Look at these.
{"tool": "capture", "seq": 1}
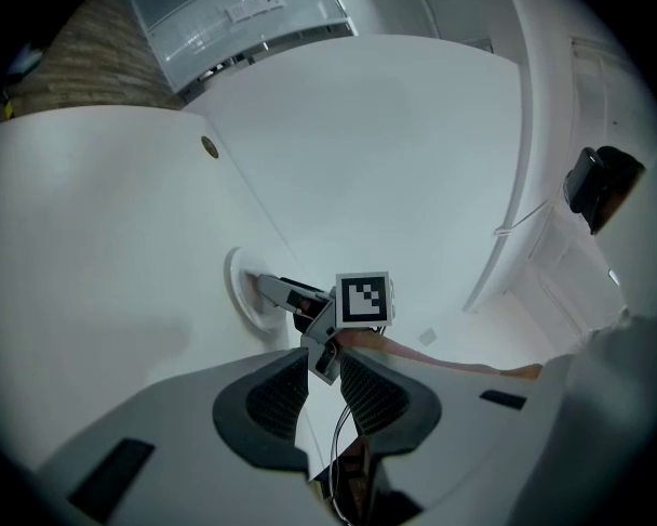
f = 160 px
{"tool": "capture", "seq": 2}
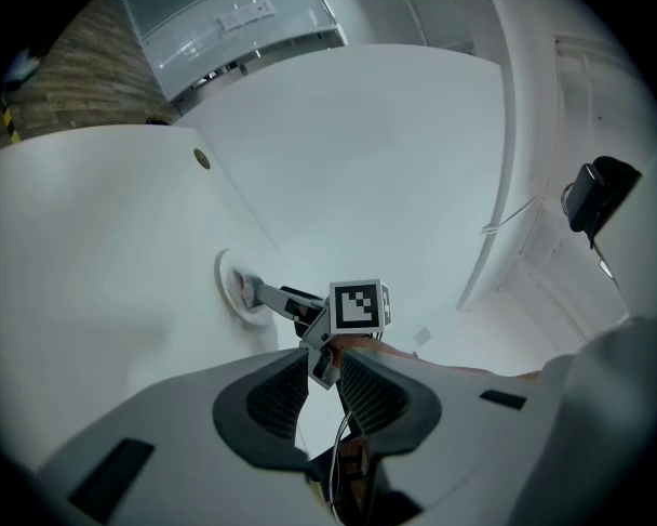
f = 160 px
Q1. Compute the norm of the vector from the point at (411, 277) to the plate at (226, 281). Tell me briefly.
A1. Roughly 1.031 m in a straight line.

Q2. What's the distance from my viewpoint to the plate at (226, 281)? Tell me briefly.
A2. 0.249 m, roughly.

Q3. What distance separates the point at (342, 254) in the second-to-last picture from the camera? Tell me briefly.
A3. Roughly 0.715 m.

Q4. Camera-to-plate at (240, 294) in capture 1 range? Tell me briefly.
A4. Around 0.238 m.

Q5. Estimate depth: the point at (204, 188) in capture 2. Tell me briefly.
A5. 0.278 m or so.

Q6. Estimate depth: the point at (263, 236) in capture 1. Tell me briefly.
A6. Depth: 0.433 m.

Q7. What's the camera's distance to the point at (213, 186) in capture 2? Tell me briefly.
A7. Approximately 0.321 m.

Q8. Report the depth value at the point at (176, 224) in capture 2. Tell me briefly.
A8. It's about 0.182 m away.

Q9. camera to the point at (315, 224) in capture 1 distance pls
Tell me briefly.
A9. 0.596 m.

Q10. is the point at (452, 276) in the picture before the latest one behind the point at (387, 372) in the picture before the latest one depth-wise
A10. Yes

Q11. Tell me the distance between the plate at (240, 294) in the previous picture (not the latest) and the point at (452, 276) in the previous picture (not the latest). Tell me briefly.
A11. The distance is about 1.417 m.

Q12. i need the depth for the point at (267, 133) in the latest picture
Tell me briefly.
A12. 0.381 m from the camera.

